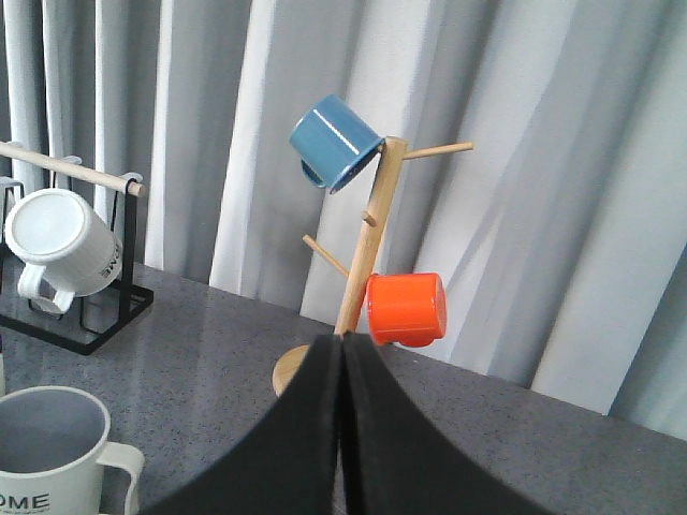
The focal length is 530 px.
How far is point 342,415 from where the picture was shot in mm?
92

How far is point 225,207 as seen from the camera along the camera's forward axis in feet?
2.256

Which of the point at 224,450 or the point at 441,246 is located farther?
the point at 441,246

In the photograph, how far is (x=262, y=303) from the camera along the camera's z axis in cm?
72.6

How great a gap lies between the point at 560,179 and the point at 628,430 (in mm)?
319

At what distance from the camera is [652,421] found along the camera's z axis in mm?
660

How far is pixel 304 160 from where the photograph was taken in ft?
1.681

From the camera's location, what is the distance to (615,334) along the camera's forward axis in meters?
0.617

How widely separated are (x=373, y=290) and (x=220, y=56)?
35.2 cm

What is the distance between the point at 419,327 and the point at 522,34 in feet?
1.022

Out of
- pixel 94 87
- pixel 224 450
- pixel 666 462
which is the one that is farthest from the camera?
pixel 94 87

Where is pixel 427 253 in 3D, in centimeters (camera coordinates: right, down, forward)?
(10.9, 1.1, 65.8)

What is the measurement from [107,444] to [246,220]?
368mm

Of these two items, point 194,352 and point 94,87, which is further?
point 94,87

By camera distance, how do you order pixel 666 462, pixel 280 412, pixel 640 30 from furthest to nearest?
pixel 666 462, pixel 640 30, pixel 280 412

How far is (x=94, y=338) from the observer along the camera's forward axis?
0.576 meters

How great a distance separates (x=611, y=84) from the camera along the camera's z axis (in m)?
0.566

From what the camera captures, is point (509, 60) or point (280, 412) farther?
point (509, 60)

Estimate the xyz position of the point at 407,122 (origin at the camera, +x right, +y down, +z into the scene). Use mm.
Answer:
(75, -137, 592)

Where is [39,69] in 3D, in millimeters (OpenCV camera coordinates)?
(-391, -229, 693)

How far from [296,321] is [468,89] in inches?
14.13

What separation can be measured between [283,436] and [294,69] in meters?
0.597

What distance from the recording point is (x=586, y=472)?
56.5cm
